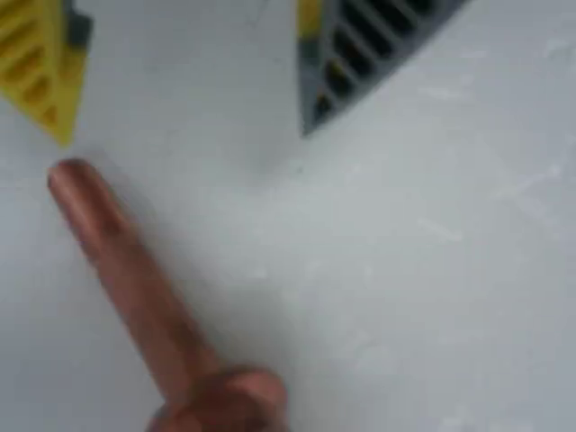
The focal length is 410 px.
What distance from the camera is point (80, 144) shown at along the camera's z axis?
0.463 feet

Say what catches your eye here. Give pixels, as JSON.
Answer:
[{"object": "copper bolt", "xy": [135, 279]}]
